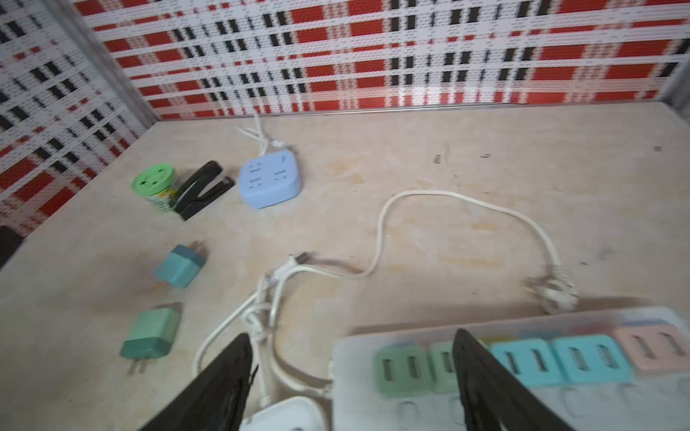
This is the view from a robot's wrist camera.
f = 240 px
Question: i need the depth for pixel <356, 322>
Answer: 26.9 cm.

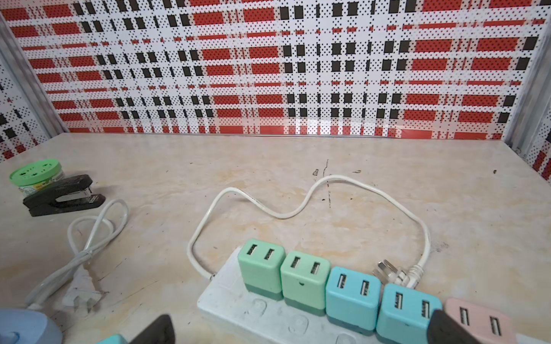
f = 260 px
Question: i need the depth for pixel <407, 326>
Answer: 16.8 cm.

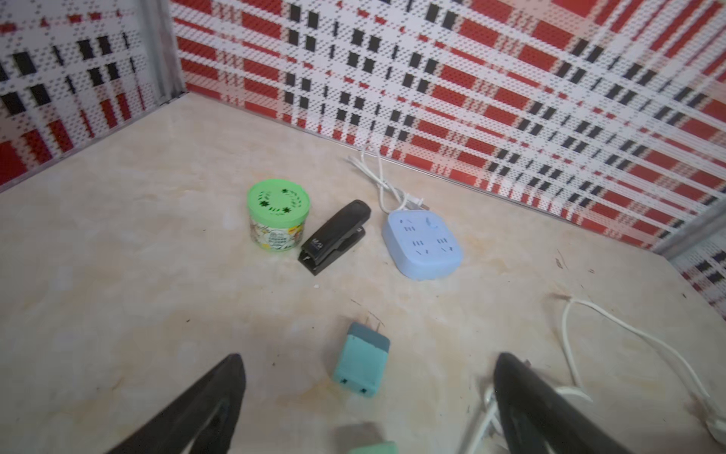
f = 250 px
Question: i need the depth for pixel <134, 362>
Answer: 19.7 cm.

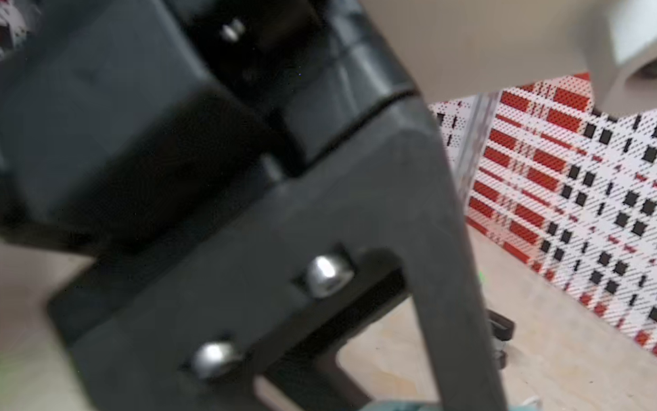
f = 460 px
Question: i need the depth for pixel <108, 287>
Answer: 7.4 cm.

